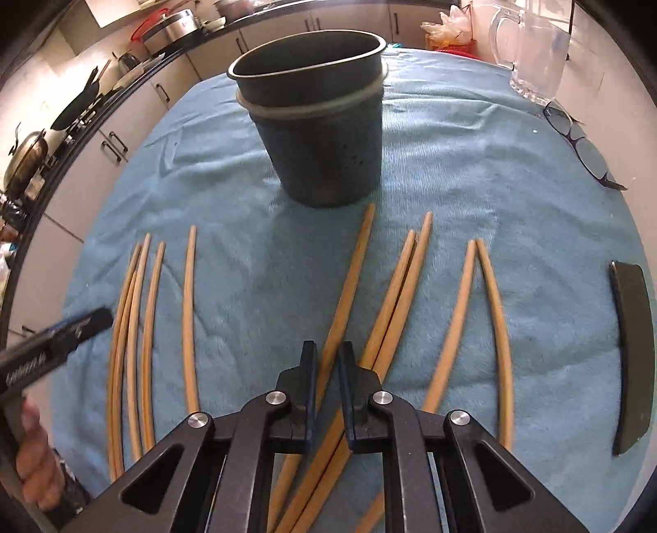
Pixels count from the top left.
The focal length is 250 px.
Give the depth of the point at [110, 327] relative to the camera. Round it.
16 centimeters
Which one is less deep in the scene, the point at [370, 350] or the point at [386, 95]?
The point at [370, 350]
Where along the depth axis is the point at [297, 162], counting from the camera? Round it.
13 centimeters
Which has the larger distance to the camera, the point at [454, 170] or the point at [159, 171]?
The point at [159, 171]
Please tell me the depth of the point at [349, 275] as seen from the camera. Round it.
14 centimeters
